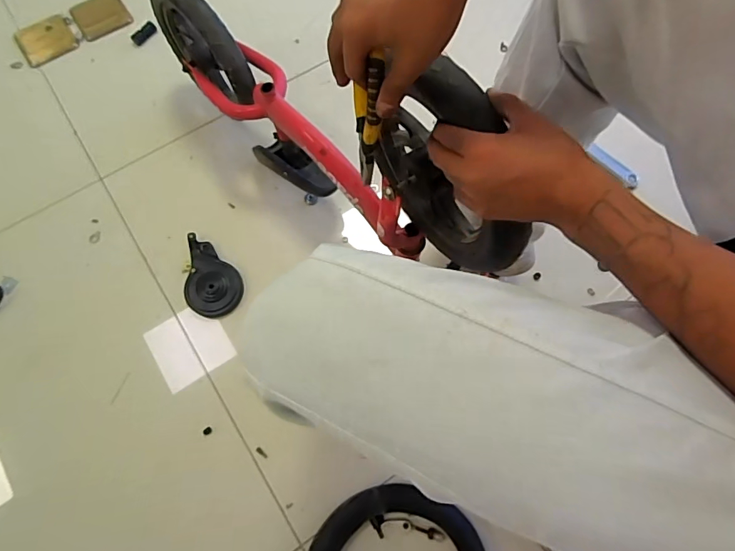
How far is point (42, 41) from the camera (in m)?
1.037
